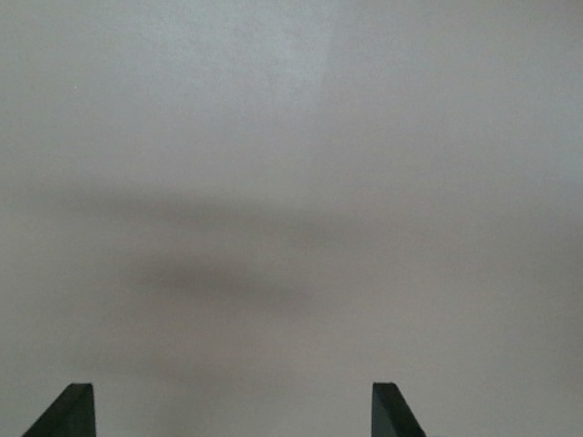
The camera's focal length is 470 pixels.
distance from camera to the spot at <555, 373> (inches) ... 25.7
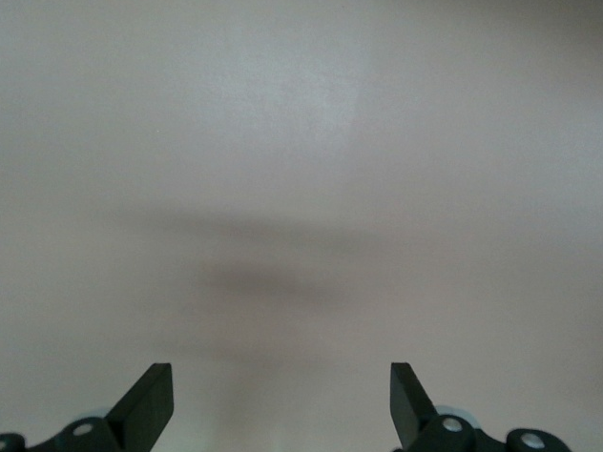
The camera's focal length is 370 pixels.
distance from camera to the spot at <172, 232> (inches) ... 21.7
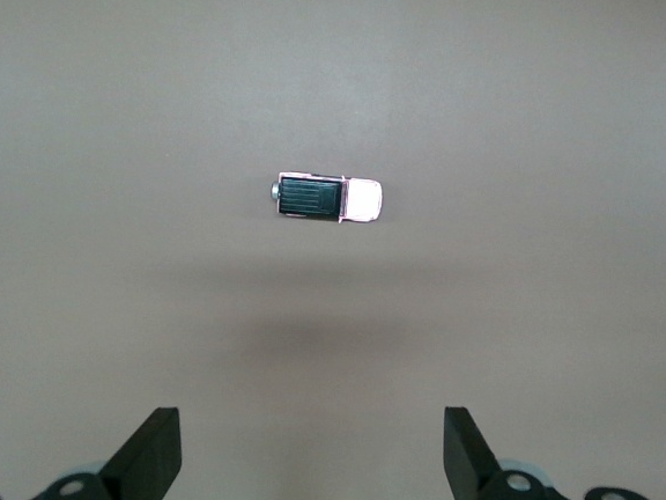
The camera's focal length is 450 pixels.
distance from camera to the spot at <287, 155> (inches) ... 21.5
